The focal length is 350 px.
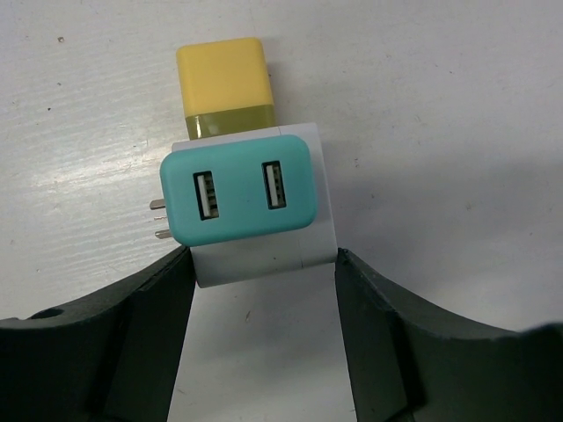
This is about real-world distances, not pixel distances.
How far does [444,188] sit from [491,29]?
0.097 metres

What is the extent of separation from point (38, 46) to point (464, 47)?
0.235 metres

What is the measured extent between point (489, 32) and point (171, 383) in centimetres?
24.4

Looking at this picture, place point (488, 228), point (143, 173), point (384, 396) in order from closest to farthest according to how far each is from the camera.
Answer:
point (384, 396), point (143, 173), point (488, 228)

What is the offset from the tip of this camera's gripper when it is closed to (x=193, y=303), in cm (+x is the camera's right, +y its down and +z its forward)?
(-4.3, 3.4, 4.7)

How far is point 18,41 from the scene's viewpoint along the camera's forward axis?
0.177 meters

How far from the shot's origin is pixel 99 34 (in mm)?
180

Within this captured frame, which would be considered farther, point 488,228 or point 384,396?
point 488,228

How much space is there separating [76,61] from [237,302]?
0.157 m

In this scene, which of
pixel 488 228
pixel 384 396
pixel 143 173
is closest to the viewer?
pixel 384 396

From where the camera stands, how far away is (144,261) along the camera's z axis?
0.630 ft

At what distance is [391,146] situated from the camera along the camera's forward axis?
20.0cm

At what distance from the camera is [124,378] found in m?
0.080

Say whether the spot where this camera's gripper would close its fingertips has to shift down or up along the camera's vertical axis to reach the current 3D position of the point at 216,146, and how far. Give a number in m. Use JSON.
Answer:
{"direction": "up", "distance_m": 0.039}

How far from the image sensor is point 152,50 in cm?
18.3

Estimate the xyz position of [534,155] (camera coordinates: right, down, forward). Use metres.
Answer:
(0.155, -0.035, 0.208)

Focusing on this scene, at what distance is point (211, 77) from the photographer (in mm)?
157

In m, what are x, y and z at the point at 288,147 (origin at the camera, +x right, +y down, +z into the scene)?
(0.003, -0.022, 0.113)

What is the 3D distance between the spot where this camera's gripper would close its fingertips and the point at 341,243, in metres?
0.067

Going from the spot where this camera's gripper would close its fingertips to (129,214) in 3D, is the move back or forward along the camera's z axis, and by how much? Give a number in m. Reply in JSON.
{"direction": "forward", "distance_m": 0.040}

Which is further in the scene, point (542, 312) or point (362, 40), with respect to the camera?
point (542, 312)

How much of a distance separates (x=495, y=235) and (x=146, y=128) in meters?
0.215

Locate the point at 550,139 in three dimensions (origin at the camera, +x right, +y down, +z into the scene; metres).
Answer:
(0.165, -0.045, 0.208)

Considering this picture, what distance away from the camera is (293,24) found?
0.620 feet

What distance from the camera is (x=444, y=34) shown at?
0.647ft

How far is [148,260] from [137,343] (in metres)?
0.111
